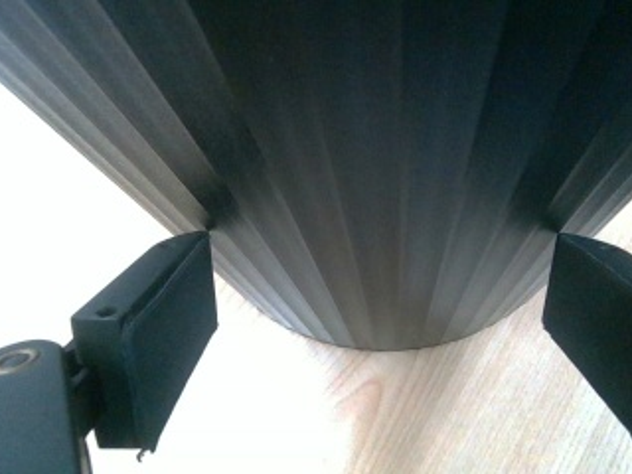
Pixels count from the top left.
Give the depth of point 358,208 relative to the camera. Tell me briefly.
The estimated depth of point 358,208 from the camera is 7.7 centimetres.
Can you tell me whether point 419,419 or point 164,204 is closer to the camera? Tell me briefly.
Between point 419,419 and point 164,204, the lens is nearest to point 164,204.
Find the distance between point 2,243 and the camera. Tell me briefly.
In this image, the depth of point 2,243 is roughly 24.9 centimetres.
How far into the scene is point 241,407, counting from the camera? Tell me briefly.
Looking through the camera, point 241,407 is about 18.3 centimetres away.
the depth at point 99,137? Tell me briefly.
In camera coordinates, point 99,137 has a depth of 7.8 centimetres.
